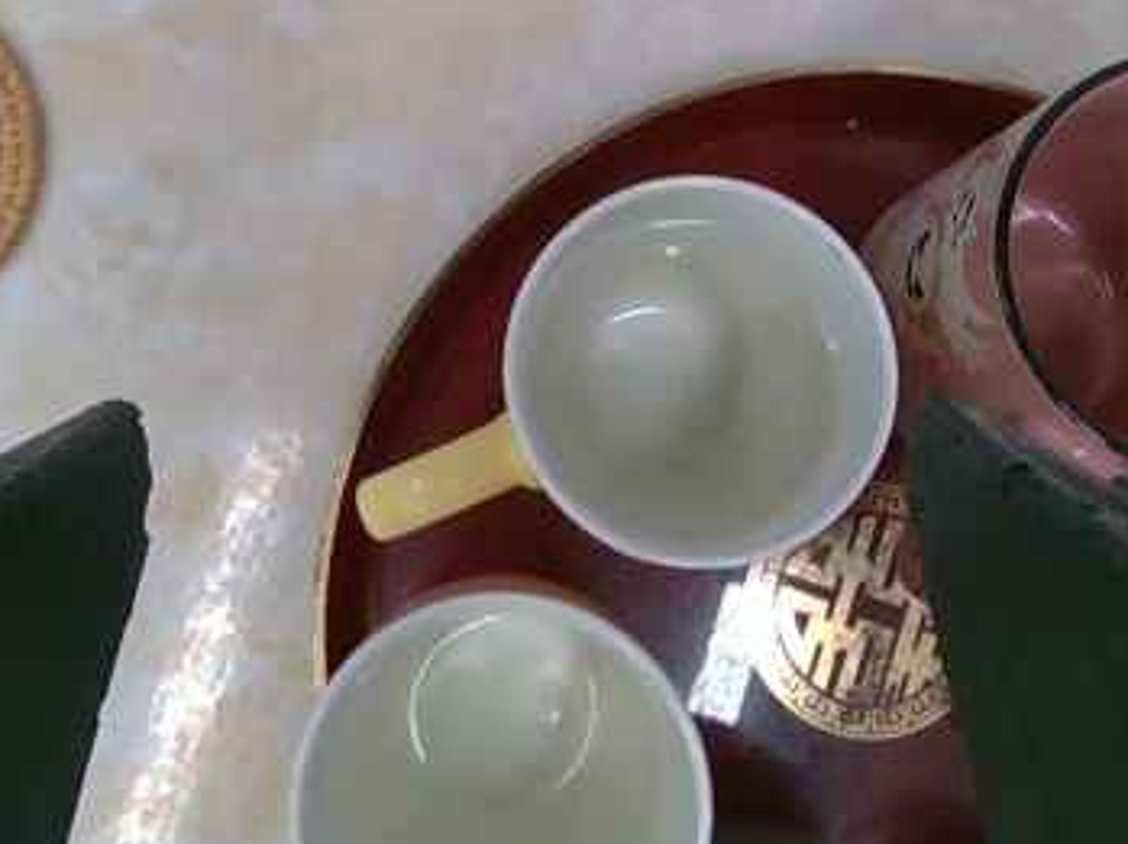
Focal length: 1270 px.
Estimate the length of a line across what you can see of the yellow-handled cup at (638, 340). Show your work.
Actual size ≈ 7.5 cm
Edge pixels: (618, 548), (654, 181)
Apparent size = √((654 - 618)² + (548 - 181)²) = 369 px
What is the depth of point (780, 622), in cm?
35.2
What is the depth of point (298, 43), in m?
0.374
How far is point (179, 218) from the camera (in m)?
0.364
